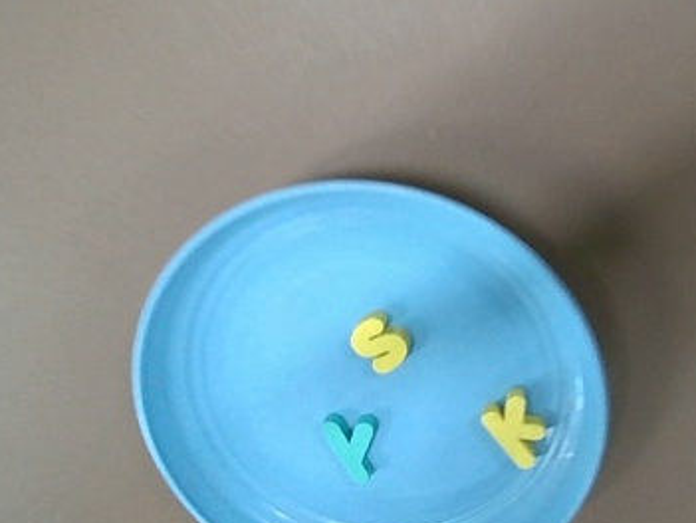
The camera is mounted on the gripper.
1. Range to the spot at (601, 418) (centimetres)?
29.6 cm.
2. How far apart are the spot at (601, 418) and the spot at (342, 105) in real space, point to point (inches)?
6.4 in.
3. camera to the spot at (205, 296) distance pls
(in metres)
0.329 m.
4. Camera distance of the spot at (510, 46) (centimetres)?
28.5 cm.
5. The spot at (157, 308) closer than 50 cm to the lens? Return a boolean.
True
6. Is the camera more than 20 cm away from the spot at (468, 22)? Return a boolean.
True
